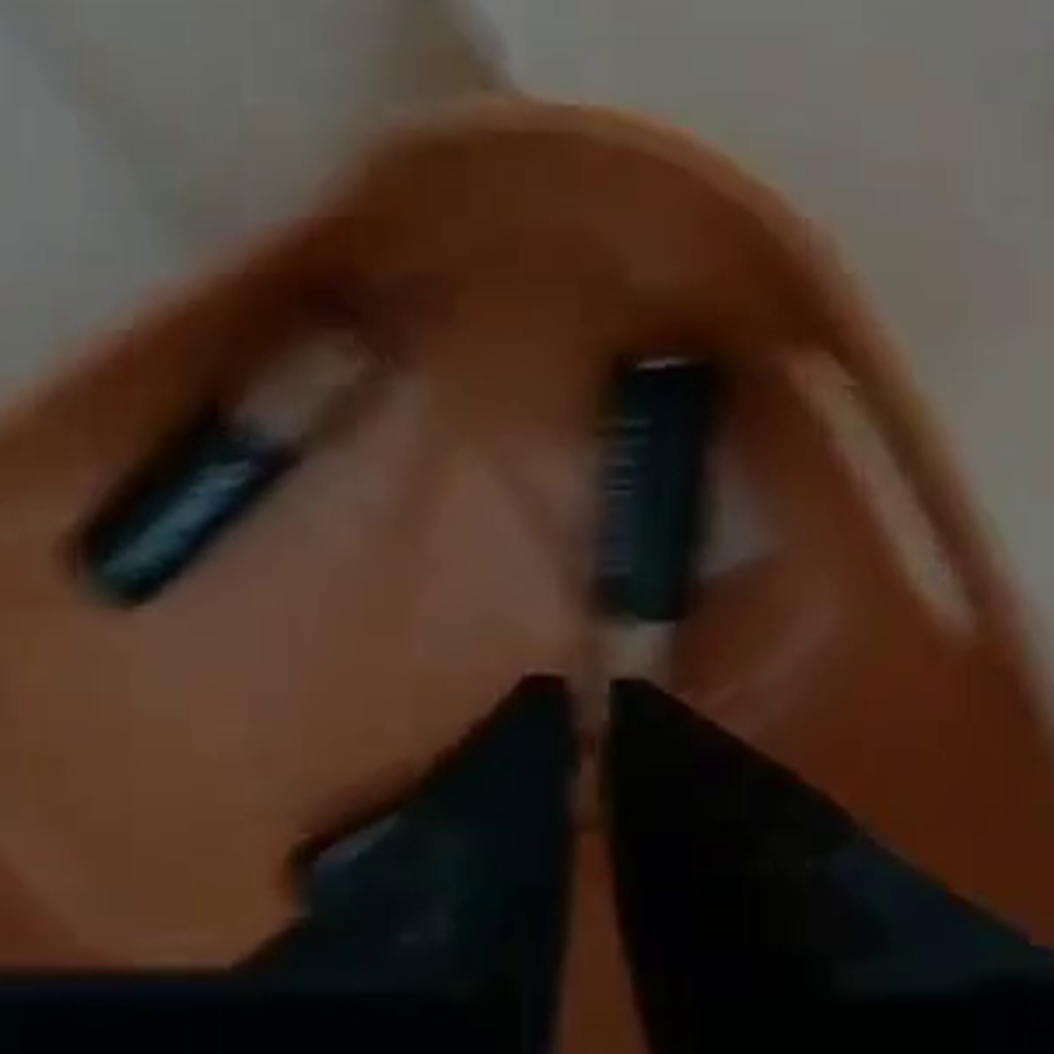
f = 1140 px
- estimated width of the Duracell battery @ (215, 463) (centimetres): 1.3
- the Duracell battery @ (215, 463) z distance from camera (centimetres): 13.9
